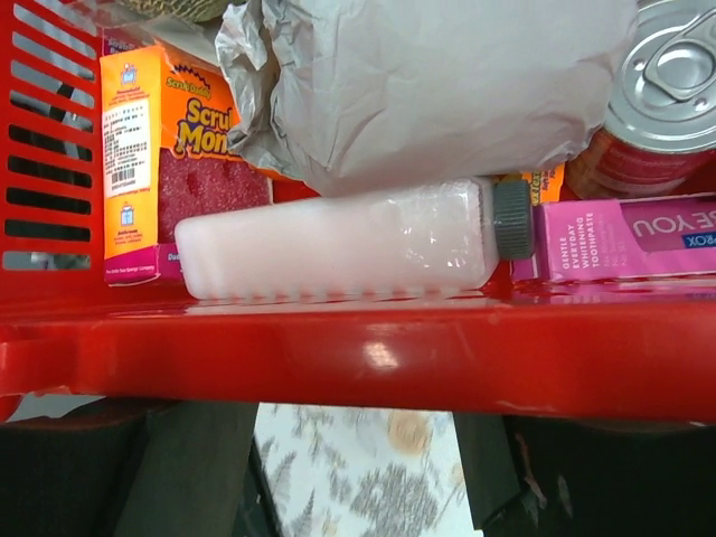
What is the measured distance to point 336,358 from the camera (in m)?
0.075

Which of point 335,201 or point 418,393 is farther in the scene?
point 335,201

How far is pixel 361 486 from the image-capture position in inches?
11.83

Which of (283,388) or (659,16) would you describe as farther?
(659,16)

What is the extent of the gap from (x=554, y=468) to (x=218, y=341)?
2.35 inches

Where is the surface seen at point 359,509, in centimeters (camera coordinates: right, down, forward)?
(0.1, 16.2, 30.0)

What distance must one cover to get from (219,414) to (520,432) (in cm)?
6.4

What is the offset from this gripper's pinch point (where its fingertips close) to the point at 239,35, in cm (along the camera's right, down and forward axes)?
(-4.2, -10.7, 1.1)

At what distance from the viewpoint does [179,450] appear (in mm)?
77

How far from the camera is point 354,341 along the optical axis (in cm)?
7.5

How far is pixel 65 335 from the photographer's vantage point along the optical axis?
9.0 cm

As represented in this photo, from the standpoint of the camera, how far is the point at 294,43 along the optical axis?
138 millimetres

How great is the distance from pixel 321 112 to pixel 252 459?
0.280 metres

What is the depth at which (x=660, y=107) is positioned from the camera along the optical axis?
6.11 inches

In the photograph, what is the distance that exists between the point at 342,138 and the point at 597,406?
0.105 metres

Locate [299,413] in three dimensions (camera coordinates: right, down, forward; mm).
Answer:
(-43, 102, 320)

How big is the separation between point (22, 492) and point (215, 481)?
55 millimetres

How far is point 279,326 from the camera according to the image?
0.078m

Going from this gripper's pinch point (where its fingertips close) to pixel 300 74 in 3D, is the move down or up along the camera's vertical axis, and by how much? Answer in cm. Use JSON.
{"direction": "up", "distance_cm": 8.2}

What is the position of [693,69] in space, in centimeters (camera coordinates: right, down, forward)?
(11.7, -7.1, 15.2)

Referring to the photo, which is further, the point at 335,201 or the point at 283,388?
the point at 335,201

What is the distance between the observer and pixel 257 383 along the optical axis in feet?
0.259

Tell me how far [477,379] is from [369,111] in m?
0.095

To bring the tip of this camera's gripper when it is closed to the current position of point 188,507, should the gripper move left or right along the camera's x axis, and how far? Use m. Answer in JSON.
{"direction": "left", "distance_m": 0.031}

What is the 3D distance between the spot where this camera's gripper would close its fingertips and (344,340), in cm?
7.5
